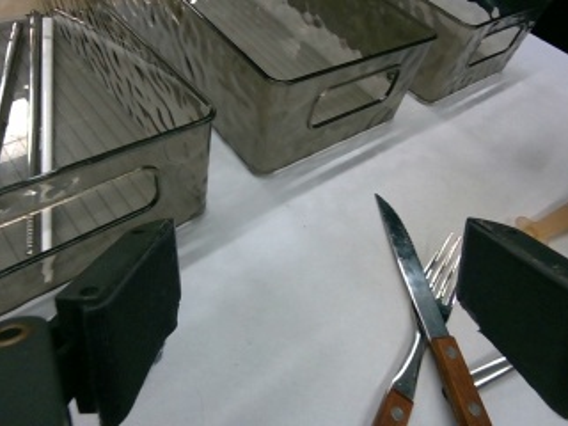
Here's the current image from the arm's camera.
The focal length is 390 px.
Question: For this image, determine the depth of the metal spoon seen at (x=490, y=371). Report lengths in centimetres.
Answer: Roughly 20.6 centimetres from the viewpoint.

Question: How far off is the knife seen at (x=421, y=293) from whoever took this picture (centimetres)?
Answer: Roughly 22.4 centimetres.

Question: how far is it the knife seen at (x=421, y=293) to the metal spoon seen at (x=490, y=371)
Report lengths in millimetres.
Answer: I get 53 millimetres.

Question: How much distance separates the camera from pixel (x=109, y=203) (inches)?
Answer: I'd say 9.0 inches.

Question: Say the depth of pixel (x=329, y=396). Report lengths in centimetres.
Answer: Estimated at 18.6 centimetres.

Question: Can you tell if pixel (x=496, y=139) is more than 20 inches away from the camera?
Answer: No.

